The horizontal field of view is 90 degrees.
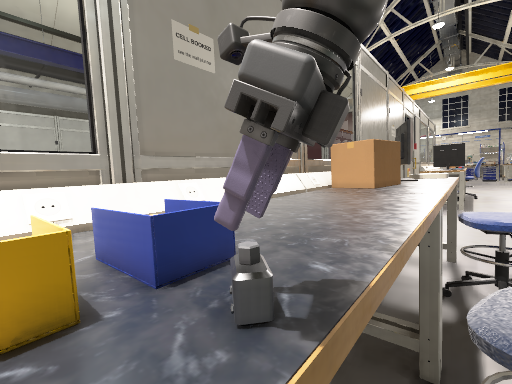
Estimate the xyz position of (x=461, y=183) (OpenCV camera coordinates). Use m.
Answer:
(4.244, -0.176, 5.256)

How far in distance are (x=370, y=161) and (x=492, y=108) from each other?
20.537 m

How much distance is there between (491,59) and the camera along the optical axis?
51.210ft

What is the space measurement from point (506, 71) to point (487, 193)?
4.135 metres

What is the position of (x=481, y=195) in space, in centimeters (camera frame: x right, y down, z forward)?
(667.6, 10.4, 753.4)

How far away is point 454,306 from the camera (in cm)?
173.2

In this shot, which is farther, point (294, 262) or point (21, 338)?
point (294, 262)

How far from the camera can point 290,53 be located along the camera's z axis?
0.152 meters

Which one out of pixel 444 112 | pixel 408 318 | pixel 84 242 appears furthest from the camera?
pixel 444 112

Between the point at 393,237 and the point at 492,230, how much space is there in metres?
1.661

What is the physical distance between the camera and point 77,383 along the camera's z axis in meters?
0.160

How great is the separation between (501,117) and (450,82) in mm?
10092

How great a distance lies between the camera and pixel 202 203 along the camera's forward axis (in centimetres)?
42.5

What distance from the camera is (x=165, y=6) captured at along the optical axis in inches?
37.84

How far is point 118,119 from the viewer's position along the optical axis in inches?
32.31

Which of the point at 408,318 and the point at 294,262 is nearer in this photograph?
the point at 294,262

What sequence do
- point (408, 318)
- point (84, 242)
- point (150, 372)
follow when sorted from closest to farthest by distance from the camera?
point (150, 372), point (84, 242), point (408, 318)

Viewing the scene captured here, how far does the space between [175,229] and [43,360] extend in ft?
0.512

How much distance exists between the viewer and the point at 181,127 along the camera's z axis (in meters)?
1.019

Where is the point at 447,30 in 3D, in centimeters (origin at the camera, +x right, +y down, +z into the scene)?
(859.1, -724.5, 1141.6)

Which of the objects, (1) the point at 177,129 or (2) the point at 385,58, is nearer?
(1) the point at 177,129

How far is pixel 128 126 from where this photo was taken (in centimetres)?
84.7

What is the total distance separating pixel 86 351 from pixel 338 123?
25.2 centimetres
